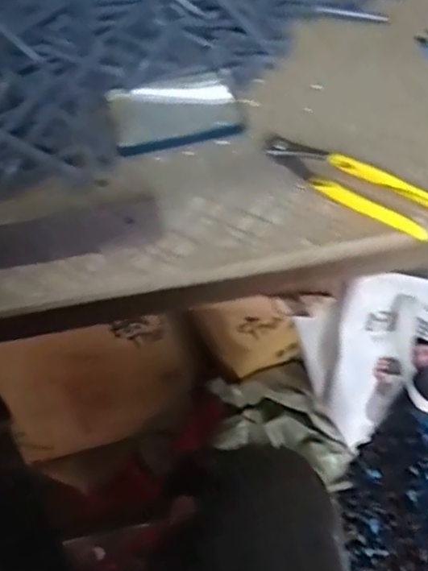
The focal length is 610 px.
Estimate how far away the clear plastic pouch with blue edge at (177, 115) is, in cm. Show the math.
Edge pixels: (114, 127), (239, 103)
Actual size ≈ 12.8 cm
Size in the image = √((239 - 114)² + (127 - 103)²) = 127 px
Distance = focal length · actual size / size in the image = 610 · 12.8 / 127 = 61.5 cm
